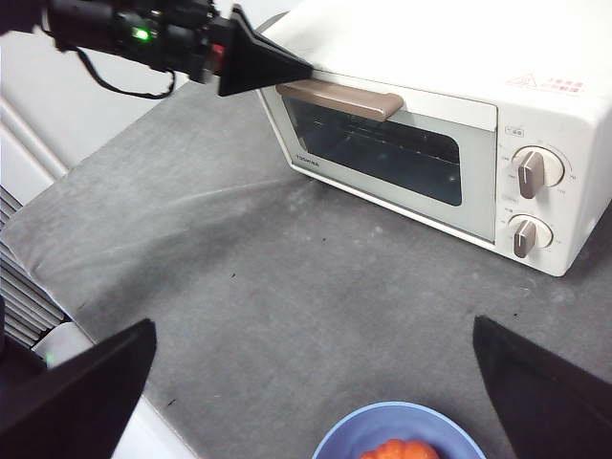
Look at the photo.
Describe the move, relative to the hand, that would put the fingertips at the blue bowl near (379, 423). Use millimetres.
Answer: Approximately 51 mm right, 195 mm down and 159 mm forward.
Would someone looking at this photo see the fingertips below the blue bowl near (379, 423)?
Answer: No.
